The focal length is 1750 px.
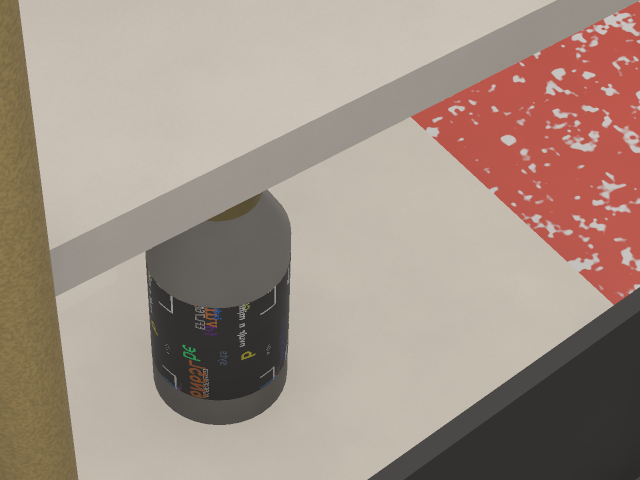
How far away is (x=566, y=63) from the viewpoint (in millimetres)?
792

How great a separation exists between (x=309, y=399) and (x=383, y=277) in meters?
0.066

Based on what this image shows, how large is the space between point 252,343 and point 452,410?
85 millimetres

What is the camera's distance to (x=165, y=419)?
0.634 m

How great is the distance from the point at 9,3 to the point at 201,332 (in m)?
0.287

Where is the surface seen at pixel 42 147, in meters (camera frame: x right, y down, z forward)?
(-0.064, -0.021, 0.405)

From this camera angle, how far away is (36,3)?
1.438 ft

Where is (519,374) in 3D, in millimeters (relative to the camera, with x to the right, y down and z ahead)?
(59, 40, 522)

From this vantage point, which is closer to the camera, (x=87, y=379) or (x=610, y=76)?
(x=87, y=379)

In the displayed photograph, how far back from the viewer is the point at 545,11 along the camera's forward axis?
1.463ft

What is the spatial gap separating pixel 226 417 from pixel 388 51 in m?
0.233

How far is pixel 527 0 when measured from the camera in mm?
445

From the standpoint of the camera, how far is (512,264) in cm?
68.9

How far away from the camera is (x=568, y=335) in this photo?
2.186 ft

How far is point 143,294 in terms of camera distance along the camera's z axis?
673 mm

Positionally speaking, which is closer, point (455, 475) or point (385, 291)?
point (455, 475)
